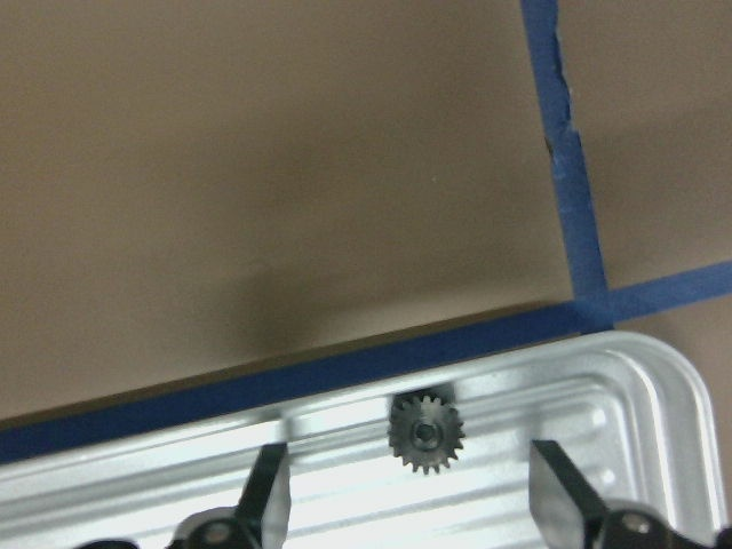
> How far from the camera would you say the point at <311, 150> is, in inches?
It's about 5.9in away.
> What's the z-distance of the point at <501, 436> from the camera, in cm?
Maybe 16.0cm.
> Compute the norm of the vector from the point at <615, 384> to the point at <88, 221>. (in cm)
I'd say 16.1cm.
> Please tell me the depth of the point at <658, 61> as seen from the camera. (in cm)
Estimated at 14.9cm.
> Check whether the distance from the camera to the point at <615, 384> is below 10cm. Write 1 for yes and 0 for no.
0
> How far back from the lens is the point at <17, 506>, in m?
It's roughly 0.160m from the lens.
